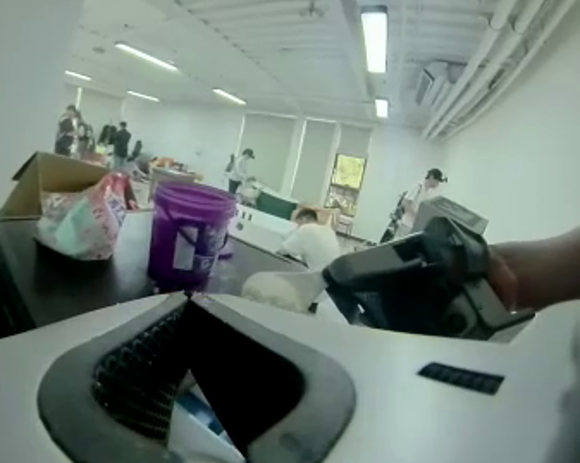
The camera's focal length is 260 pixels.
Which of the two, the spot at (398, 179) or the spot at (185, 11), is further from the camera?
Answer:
The spot at (398, 179)
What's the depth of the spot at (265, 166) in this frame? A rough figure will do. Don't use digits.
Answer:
Five hundred eleven centimetres
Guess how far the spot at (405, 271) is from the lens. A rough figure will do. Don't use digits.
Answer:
Twenty-two centimetres
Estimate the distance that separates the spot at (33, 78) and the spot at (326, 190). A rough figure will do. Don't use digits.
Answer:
Four hundred eighty-eight centimetres
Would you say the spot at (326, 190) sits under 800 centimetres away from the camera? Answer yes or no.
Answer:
Yes
